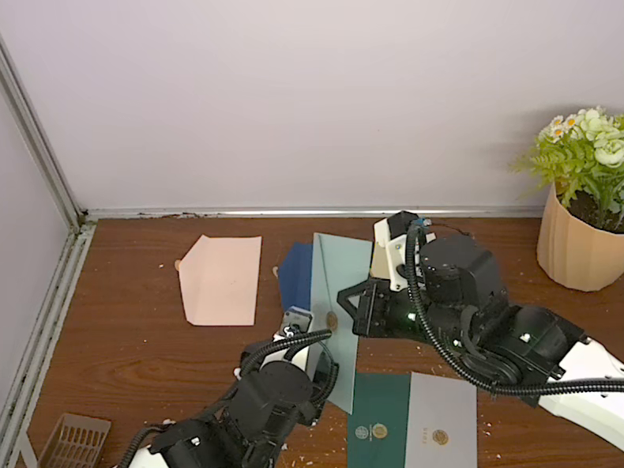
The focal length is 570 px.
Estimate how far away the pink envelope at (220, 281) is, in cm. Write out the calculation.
Opposite edges: (180, 281), (259, 281)
Physical size ≈ 15.4 cm
Size in the image = 259 - 180 = 79 px
Depth = focal length × physical size / size in the image = 570 × 15.4 / 79 = 111.1 cm
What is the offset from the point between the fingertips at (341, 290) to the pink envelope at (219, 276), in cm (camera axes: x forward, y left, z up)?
40.1, 22.0, 1.0
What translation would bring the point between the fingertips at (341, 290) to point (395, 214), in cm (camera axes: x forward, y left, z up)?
-6.4, -5.9, 9.1
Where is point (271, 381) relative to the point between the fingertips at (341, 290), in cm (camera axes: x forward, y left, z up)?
-16.2, 7.7, -8.2
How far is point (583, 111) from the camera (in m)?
0.91
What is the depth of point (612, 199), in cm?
100.5
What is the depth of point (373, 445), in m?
0.91
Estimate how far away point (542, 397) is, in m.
0.51
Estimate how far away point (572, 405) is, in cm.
49.6
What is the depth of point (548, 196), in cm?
105.5
